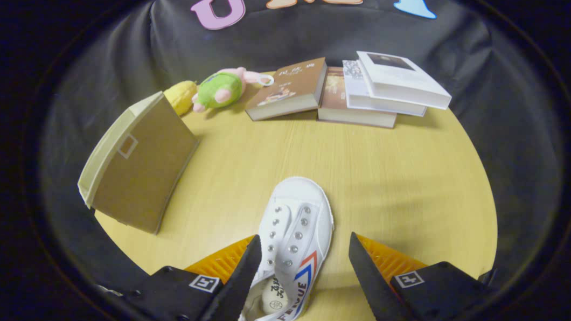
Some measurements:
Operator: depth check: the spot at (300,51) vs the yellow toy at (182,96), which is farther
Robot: The spot at (300,51) is the more distant one.
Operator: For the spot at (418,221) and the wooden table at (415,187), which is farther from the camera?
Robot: The wooden table at (415,187) is further.
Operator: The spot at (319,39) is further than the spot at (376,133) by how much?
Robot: Roughly 0.231 meters.
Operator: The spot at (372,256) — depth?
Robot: The spot at (372,256) sits about 0.093 meters away.
